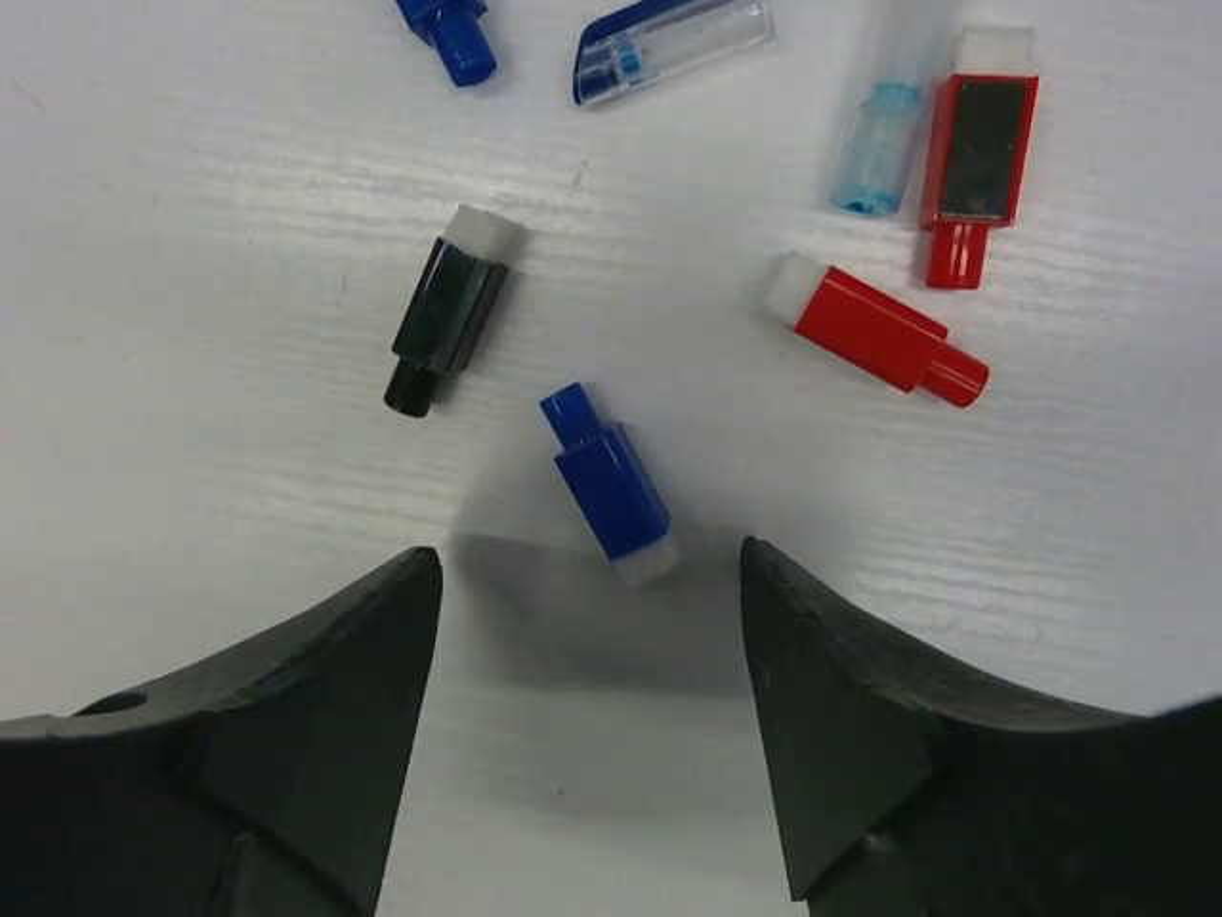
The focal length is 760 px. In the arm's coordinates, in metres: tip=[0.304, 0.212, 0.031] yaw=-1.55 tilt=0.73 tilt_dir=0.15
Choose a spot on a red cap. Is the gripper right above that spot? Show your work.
Red cap: pixel (869, 329)
Going straight down, the gripper lands at: (592, 554)
Gap right in the image ≈ 0.051 m
Gap up in the image ≈ 0.044 m
Image right, in the arm's axes = (cos(yaw), sin(yaw)) = (cos(-1.55), sin(-1.55)) = (0.021, -1.000)
Image up, in the arm's axes = (-sin(yaw), cos(yaw)) = (1.000, 0.021)
Move = gap right · image right + gap up · image up = 0.051 · (0.021, -1.000) + 0.044 · (1.000, 0.021) = (0.045, -0.050) m
Goal = tip + move = (0.304, 0.212) + (0.045, -0.050) = (0.349, 0.162) m
Length of the move = √(0.045² + (-0.050)²) = 0.067 m
Lined up (within 0.02 m)? 0.067 ≥ 0.02, so no
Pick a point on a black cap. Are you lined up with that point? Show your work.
Black cap: pixel (443, 312)
Going straight down, the gripper lands at: (592, 554)
Gap right in the image ≈ -0.023 m
Gap up in the image ≈ 0.048 m
Image right, in the arm's axes = (cos(yaw), sin(yaw)) = (cos(-1.55), sin(-1.55)) = (0.021, -1.000)
Image up, in the arm's axes = (-sin(yaw), cos(yaw)) = (1.000, 0.021)
Move = gap right · image right + gap up · image up = -0.023 · (0.021, -1.000) + 0.048 · (1.000, 0.021) = (0.048, 0.024) m
Goal = tip + move = (0.304, 0.212) + (0.048, 0.024) = (0.352, 0.236) m
Length of the move = √(0.048² + 0.024²) = 0.054 m
Lined up (within 0.02 m)? 0.054 ≥ 0.02, so no
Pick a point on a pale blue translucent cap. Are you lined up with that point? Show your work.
Pale blue translucent cap: pixel (875, 144)
Going straight down, the gripper lands at: (592, 554)
Gap right in the image ≈ 0.052 m
Gap up in the image ≈ 0.075 m
Image right, in the arm's axes = (cos(yaw), sin(yaw)) = (cos(-1.55), sin(-1.55)) = (0.021, -1.000)
Image up, in the arm's axes = (-sin(yaw), cos(yaw)) = (1.000, 0.021)
Move = gap right · image right + gap up · image up = 0.052 · (0.021, -1.000) + 0.075 · (1.000, 0.021) = (0.076, -0.050) m
Goal = tip + move = (0.304, 0.212) + (0.076, -0.050) = (0.380, 0.162) m
Length of the move = √(0.076² + (-0.050)²) = 0.091 m
Lined up (within 0.02 m)? 0.091 ≥ 0.02, so no
